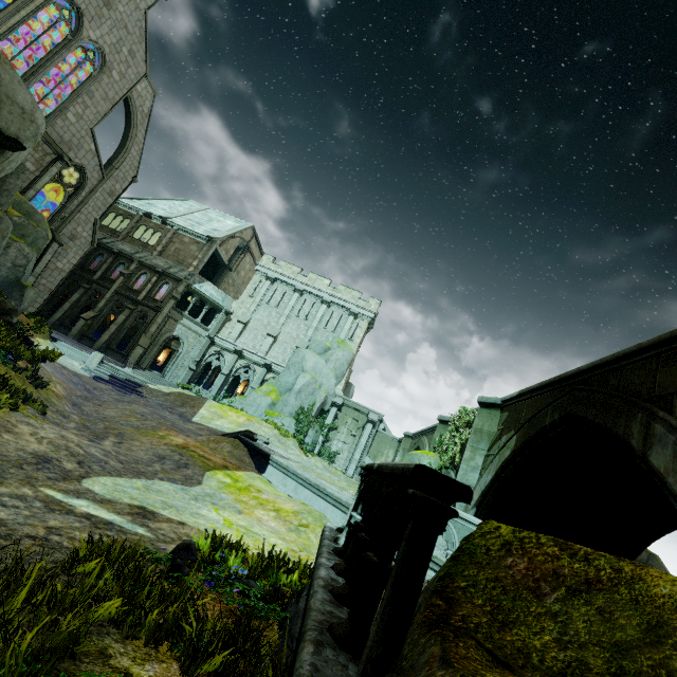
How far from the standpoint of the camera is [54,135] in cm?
2209

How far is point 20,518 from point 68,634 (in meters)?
2.70

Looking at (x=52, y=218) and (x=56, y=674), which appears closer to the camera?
(x=56, y=674)

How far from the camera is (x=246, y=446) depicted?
14328 mm

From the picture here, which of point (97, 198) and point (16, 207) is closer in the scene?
point (16, 207)

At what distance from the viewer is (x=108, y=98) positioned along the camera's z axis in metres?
24.2

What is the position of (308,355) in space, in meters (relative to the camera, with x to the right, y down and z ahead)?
(-2.78, 1.61, 31.22)

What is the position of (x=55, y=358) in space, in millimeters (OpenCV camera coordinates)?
(-9293, 643, 11117)

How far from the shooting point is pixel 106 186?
1049 inches

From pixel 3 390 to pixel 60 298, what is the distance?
1354 inches

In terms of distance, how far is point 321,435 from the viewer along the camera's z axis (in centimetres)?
2991

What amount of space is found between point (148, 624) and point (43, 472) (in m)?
4.70

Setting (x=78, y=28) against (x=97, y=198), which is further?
(x=97, y=198)

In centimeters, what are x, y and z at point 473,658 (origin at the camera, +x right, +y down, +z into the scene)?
(46, 110, 116)

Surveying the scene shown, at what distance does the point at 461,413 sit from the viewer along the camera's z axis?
48.3ft

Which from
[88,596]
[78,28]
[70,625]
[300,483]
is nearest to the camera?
[70,625]

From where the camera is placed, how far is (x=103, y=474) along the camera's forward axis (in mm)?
6680

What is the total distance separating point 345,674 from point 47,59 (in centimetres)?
3134

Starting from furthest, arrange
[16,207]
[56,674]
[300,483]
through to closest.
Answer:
1. [16,207]
2. [300,483]
3. [56,674]

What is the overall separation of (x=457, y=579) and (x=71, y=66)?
127ft

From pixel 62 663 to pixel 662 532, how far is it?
1200cm

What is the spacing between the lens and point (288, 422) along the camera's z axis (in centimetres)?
2816

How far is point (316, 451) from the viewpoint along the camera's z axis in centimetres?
2945
